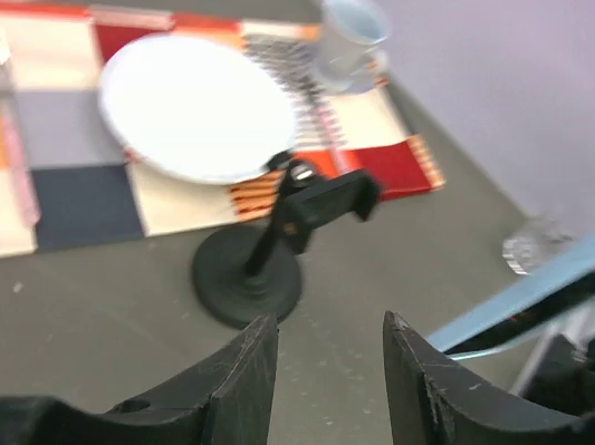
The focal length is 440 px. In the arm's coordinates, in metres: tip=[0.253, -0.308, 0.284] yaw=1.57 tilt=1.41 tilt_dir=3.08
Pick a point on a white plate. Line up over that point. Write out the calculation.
White plate: pixel (188, 103)
Going straight down, the gripper lands at: (213, 441)
Offset right in the image: about -0.082 m
Offset up in the image: about 0.345 m
Image right, in the arm's axes = (cos(yaw), sin(yaw)) = (cos(1.57), sin(1.57)) = (0.001, 1.000)
Image up, in the arm's axes = (-sin(yaw), cos(yaw)) = (-1.000, 0.001)
Move = offset right * image right + offset up * image up = -0.082 * (0.001, 1.000) + 0.345 * (-1.000, 0.001) = (-0.345, -0.082) m
Target = tip + move = (0.253, -0.308) + (-0.345, -0.082) = (-0.092, -0.390) m
Distance to move = sqrt((-0.345)^2 + (-0.082)^2) = 0.355 m
Lined up before moving (within 0.02 m)? 0.355 >= 0.02, so no
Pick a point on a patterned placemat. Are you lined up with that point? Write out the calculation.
Patterned placemat: pixel (101, 195)
Going straight down, the gripper lands at: (213, 441)
Offset right in the image: about -0.140 m
Offset up in the image: about 0.212 m
Image right, in the arm's axes = (cos(yaw), sin(yaw)) = (cos(1.57), sin(1.57)) = (0.001, 1.000)
Image up, in the arm's axes = (-sin(yaw), cos(yaw)) = (-1.000, 0.001)
Move = offset right * image right + offset up * image up = -0.140 * (0.001, 1.000) + 0.212 * (-1.000, 0.001) = (-0.212, -0.140) m
Target = tip + move = (0.253, -0.308) + (-0.212, -0.140) = (0.041, -0.448) m
Distance to move = sqrt((-0.212)^2 + (-0.140)^2) = 0.254 m
Lined up (within 0.02 m)? 0.254 >= 0.02, so no
